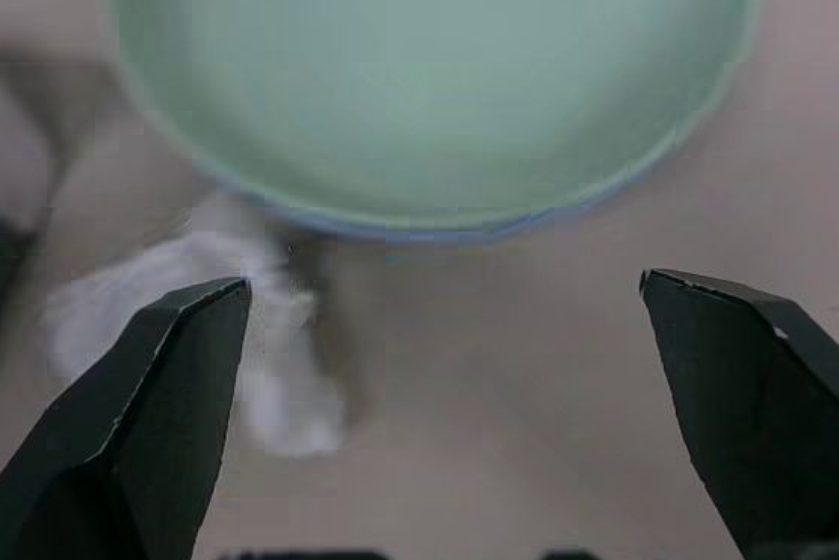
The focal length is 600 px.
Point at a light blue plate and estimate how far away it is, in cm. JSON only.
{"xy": [401, 229], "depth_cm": 14.2}
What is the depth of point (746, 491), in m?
0.074
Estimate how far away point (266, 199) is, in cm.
15.2
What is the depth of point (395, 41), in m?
0.194
